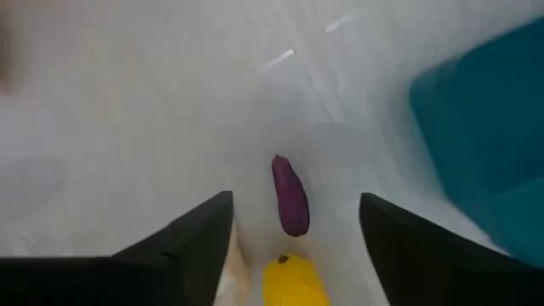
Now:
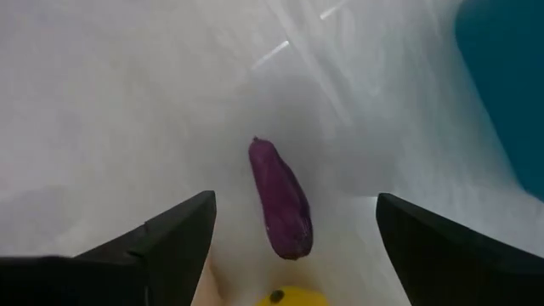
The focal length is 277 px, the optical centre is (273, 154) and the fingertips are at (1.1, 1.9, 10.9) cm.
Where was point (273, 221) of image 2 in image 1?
[284, 210]
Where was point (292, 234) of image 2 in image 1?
[297, 220]
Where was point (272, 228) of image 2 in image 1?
[283, 215]
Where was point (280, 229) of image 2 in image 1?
[289, 216]
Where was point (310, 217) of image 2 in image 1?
[308, 207]
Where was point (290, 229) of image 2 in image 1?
[295, 217]
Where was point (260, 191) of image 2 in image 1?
[277, 190]
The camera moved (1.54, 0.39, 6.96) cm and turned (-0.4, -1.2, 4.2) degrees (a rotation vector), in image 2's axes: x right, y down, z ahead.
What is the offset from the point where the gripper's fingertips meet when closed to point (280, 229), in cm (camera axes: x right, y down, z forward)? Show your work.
In image 1: (289, 216)
Lens distortion: small
Corrected for the turn = (289, 216) rotated by (0.4, 1.2, -4.2) degrees = (299, 213)
Disparity in x = 299 - 280 = 19 px
Pixels from centre = 299 - 273 = 26 px
Depth = (focal length * move right - pixels from centre * move ahead) / disparity = (277 * 1.54 - 26 * 6.96) / 19 = (426.58 - 180.96) / 19 = 245.62 / 19 = 12.9 cm
Right of the camera = (x - centre x) * depth / focal length = (280 - 273) * 12.9 / 277 = 0.3 cm
Down from the camera = (y - centre y) * depth / focal length = (229 - 154) * 12.9 / 277 = 3.5 cm
Offset = (right, down, depth) - fingertips = (0.3, 3.5, 12.9) - (1.1, 1.9, 10.9) = (-0.8, 1.6, 2.0) cm
Is that point where the fingertips would close? no
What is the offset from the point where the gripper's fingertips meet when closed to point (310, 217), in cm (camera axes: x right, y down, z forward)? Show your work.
In image 1: (308, 207)
Lens distortion: small
Corrected for the turn = (308, 207) rotated by (0.4, 1.2, -4.2) degrees = (318, 202)
Disparity in y = 202 - 217 = -15 px
Pixels from centre = 202 - 154 = 48 px
Depth = (focal length * move down - pixels from centre * move ahead) / disparity = (277 * 0.39 - 48 * 6.96) / (-15) = (108.03 - 334.08) / (-15) = -226.05 / (-15) = 15.1 cm
Right of the camera = (x - centre x) * depth / focal length = (310 - 273) * 15.1 / 277 = 2.0 cm
Down from the camera = (y - centre y) * depth / focal length = (217 - 154) * 15.1 / 277 = 3.4 cm
Offset = (right, down, depth) - fingertips = (2.0, 3.4, 15.1) - (1.1, 1.9, 10.9) = (0.9, 1.5, 4.2) cm
Is that point where the fingertips would close? no
